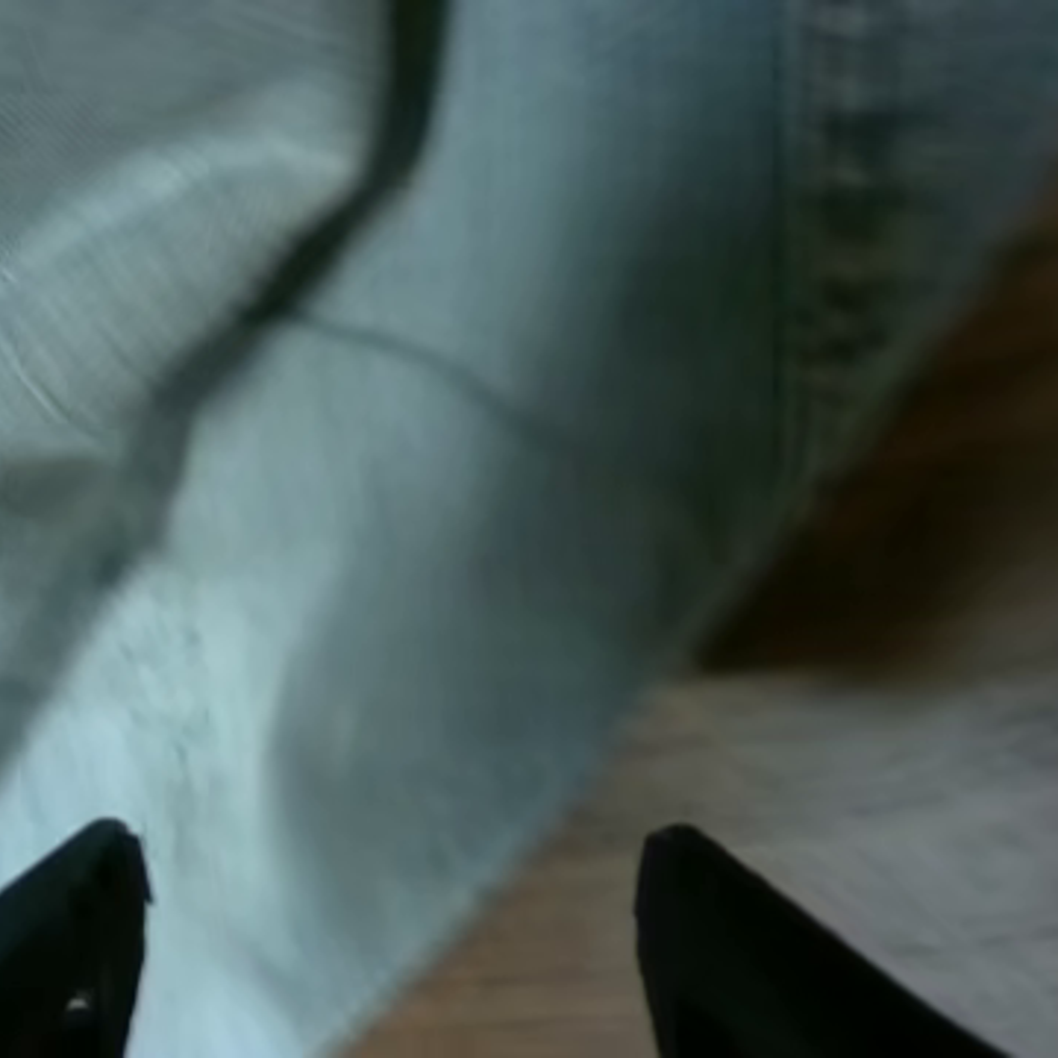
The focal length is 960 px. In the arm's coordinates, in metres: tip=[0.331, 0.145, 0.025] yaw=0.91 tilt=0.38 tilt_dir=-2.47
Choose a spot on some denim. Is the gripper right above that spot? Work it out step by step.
Denim: at (321, 277)
Going straight down, the gripper lands at: (486, 708)
Offset right in the image ≈ -0.024 m
Offset up in the image ≈ 0.054 m
Image right, in the arm's axes = (cos(yaw), sin(yaw)) = (cos(0.91), sin(0.91)) = (0.614, 0.790)
Image up, in the arm's axes = (-sin(yaw), cos(yaw)) = (-0.790, 0.614)
Move = offset right * image right + offset up * image up = -0.024 * (0.614, 0.790) + 0.054 * (-0.790, 0.614) = (-0.057, 0.014) m
New position = tip + move = (0.331, 0.145) + (-0.057, 0.014) = (0.274, 0.159) m
Distance to move = sqrt((-0.057)^2 + 0.014^2) = 0.059 m
Lined up (within 0.02 m)? 0.059 >= 0.02, so no
